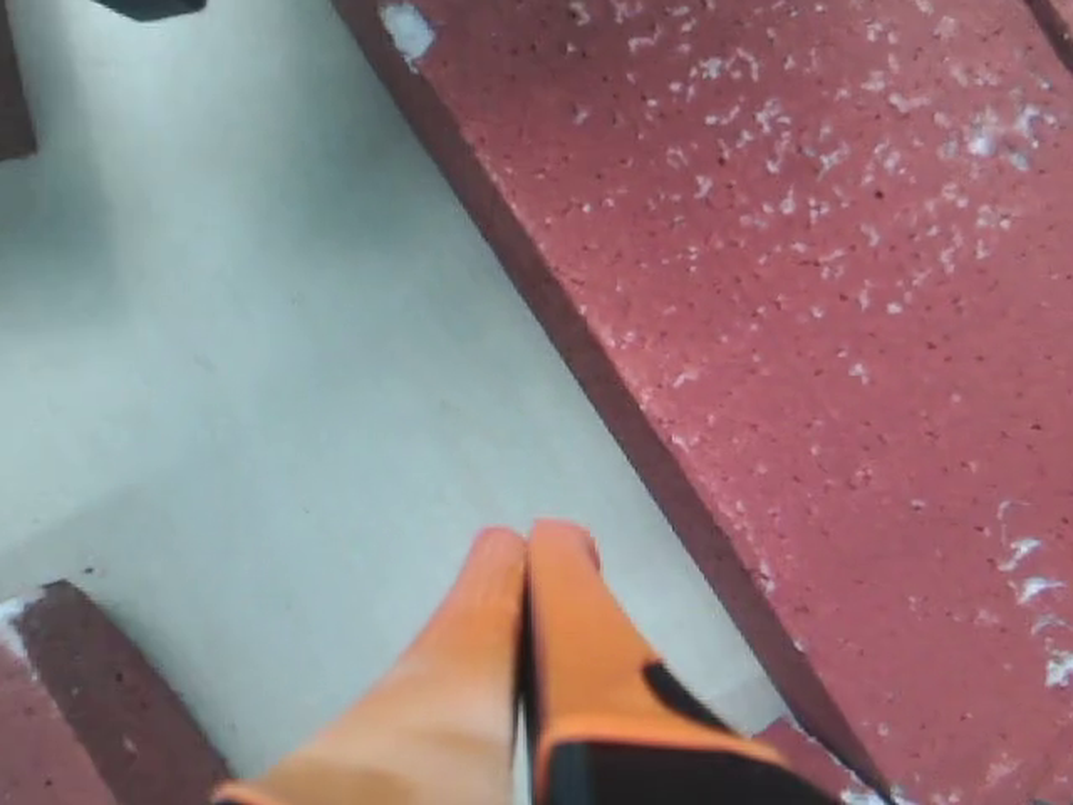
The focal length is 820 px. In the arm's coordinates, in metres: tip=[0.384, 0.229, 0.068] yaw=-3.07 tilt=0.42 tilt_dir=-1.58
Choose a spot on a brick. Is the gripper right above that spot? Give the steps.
Brick: at (94, 730)
Going straight down, the gripper lands at: (513, 516)
Gap right in the image ≈ -0.079 m
Gap up in the image ≈ -0.033 m
Image right, in the arm's axes = (cos(yaw), sin(yaw)) = (cos(-3.07), sin(-3.07)) = (-0.997, -0.072)
Image up, in the arm's axes = (-sin(yaw), cos(yaw)) = (0.072, -0.997)
Move = gap right · image right + gap up · image up = -0.079 · (-0.997, -0.072) + (-0.033) · (0.072, -0.997) = (0.076, 0.039) m
Goal = tip + move = (0.384, 0.229) + (0.076, 0.039) = (0.460, 0.268) m
Length of the move = √(0.076² + 0.039²) = 0.085 m
Lined up (within 0.02 m)? 0.085 ≥ 0.02, so no
